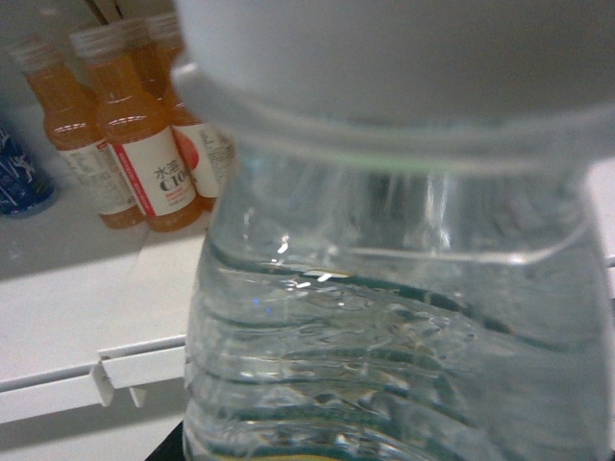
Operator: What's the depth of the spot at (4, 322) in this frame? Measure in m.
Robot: 0.361 m
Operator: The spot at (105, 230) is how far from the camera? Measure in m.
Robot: 0.460 m
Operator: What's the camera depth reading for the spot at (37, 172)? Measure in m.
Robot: 0.526 m
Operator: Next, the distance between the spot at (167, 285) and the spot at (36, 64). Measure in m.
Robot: 0.243 m
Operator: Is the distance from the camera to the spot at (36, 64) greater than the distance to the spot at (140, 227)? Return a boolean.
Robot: False
